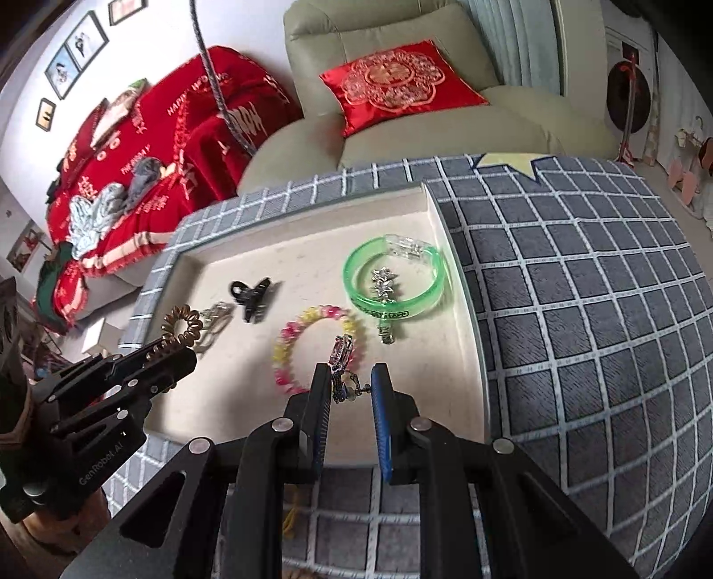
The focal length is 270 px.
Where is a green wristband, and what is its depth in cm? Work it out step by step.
Position in the image: (397, 246)
Opposite edges: (344, 266), (443, 289)
Apparent size = √((443 − 344)² + (289 − 266)²) = 102 px
Actual size ≈ 7.4 cm
Distance from the camera = focal length × actual size / apparent size = 270 × 7.4 / 102 = 19.6 cm
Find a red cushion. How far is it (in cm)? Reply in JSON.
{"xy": [409, 79], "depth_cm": 56.0}
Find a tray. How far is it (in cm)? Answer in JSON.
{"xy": [231, 393], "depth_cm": 19.7}
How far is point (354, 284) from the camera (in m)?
0.213
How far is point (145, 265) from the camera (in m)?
1.002
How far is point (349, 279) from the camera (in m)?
0.198
